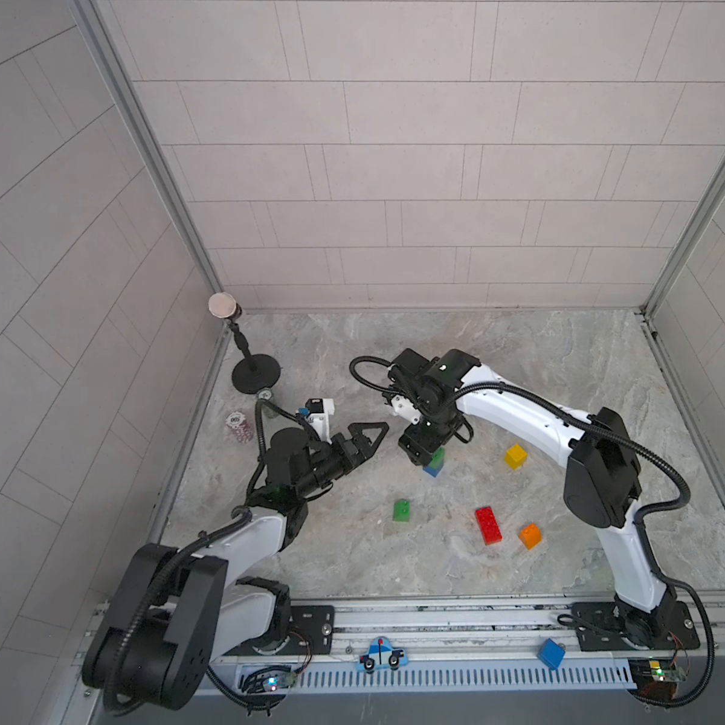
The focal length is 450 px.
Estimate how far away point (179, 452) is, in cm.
98.4
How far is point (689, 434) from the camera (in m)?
0.977
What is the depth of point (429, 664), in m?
0.708
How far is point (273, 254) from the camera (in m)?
1.106
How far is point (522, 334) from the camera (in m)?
1.166
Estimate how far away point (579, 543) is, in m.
0.831
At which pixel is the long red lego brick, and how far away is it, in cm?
(486, 518), 84.2 cm
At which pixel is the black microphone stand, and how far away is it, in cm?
(258, 374), 106.0 cm
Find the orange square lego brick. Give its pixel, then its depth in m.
(531, 536), 0.822 m
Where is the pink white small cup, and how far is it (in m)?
(244, 434), 0.934 m
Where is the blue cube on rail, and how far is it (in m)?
(551, 653), 0.700 m
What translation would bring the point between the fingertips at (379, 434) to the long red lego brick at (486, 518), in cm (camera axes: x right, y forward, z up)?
20.1, 0.9, -16.1
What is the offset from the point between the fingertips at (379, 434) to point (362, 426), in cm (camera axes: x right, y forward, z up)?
-2.3, -7.5, 2.9
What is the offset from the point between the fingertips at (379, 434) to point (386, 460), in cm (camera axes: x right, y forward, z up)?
0.4, 10.4, -7.4
